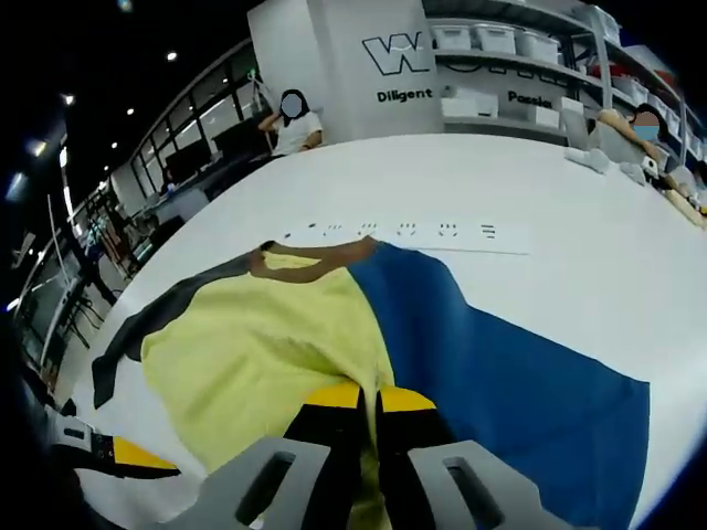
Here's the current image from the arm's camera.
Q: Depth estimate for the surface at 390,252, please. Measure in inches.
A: Its depth is about 7.8in.
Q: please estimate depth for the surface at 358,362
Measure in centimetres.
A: About 12.0cm from the camera.
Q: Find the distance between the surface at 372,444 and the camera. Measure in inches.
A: Roughly 3.3in from the viewpoint.
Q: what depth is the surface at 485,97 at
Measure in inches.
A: The camera is 51.0in from the surface at 485,97.
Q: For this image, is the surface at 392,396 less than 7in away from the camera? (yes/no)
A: Yes.
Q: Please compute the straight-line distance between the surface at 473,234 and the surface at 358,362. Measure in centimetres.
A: Looks like 16.9cm.
